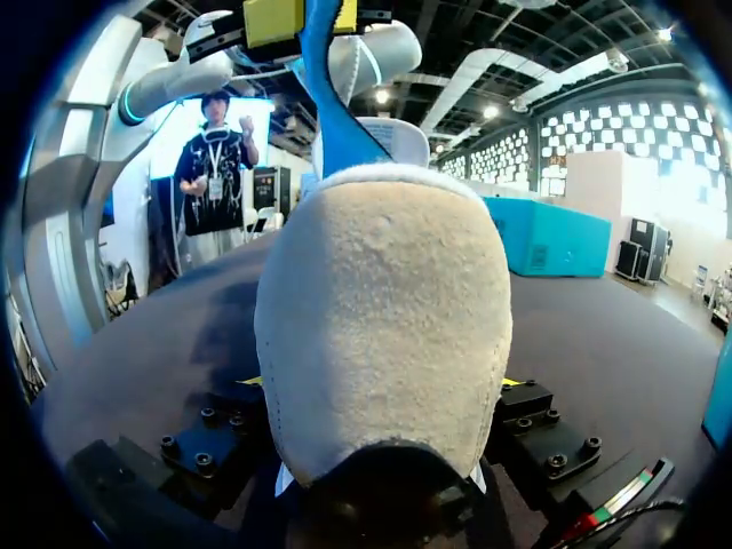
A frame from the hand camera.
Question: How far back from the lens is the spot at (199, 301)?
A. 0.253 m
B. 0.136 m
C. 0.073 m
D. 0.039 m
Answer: A.

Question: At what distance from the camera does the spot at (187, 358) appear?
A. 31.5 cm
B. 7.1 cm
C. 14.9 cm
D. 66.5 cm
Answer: C.

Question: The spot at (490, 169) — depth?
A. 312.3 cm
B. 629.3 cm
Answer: B.

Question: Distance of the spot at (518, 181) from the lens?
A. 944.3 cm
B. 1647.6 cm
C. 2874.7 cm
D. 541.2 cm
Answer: D.

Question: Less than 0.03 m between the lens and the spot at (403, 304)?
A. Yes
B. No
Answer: B.

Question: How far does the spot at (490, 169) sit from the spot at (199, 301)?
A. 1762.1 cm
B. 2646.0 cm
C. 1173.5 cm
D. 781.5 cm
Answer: D.

